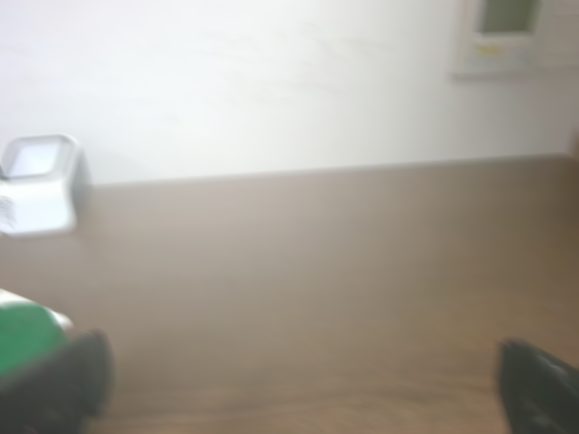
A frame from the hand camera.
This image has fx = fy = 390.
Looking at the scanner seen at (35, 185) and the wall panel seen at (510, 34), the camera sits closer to the scanner.
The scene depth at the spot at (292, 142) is 625 mm.
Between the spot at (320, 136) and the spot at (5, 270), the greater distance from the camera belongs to the spot at (320, 136).
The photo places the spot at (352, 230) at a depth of 481 mm.
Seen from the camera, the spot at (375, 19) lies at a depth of 551 mm.
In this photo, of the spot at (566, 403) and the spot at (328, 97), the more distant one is the spot at (328, 97).
